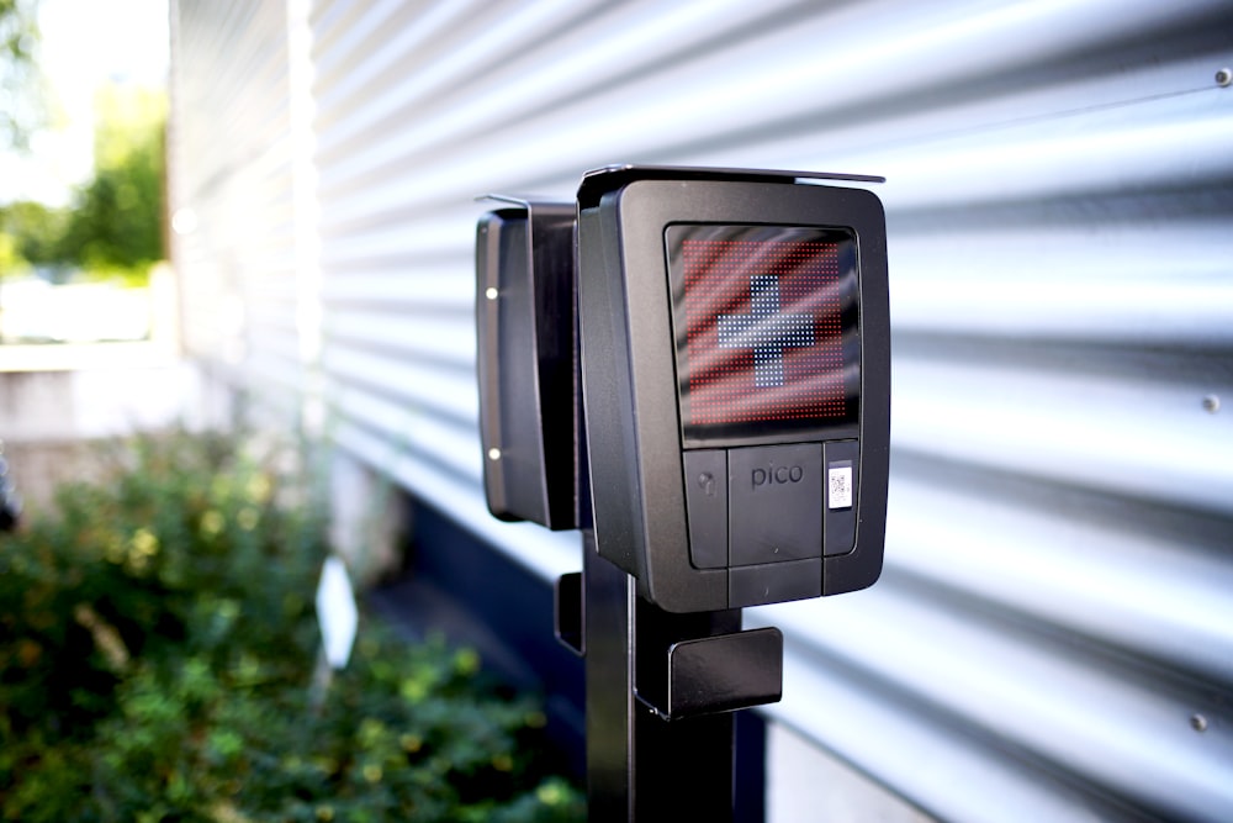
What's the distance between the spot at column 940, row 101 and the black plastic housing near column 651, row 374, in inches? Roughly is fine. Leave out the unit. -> 21
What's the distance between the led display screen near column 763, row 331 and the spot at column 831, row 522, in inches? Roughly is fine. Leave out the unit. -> 5
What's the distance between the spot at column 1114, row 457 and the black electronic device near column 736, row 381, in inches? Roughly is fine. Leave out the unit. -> 15
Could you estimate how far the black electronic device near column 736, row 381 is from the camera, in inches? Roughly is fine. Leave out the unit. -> 39
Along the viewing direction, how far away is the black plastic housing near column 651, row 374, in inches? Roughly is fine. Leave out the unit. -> 39
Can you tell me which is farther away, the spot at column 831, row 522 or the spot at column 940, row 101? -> spot at column 940, row 101
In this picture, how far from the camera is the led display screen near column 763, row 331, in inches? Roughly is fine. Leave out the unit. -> 40
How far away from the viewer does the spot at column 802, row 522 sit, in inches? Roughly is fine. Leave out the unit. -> 40
